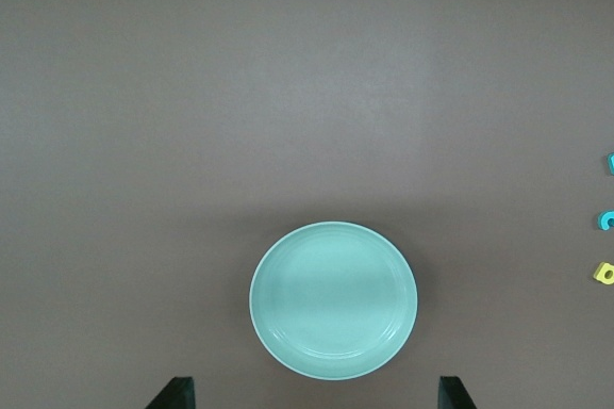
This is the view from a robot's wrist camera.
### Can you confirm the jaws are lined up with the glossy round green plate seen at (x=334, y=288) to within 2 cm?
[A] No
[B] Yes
[A] No

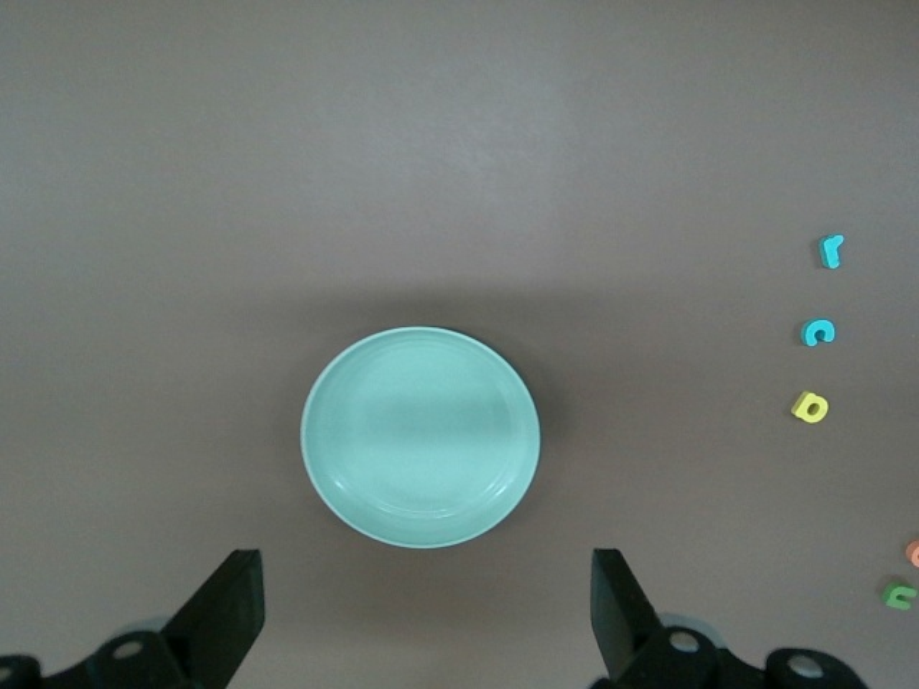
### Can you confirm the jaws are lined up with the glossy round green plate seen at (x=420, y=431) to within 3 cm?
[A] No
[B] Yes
[A] No

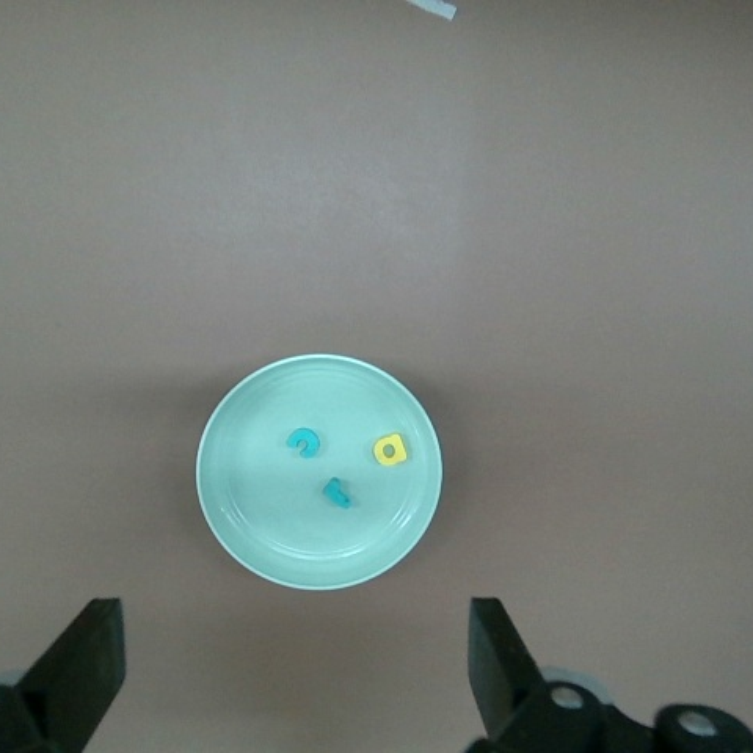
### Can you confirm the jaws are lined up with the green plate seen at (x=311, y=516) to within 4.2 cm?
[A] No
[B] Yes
[A] No

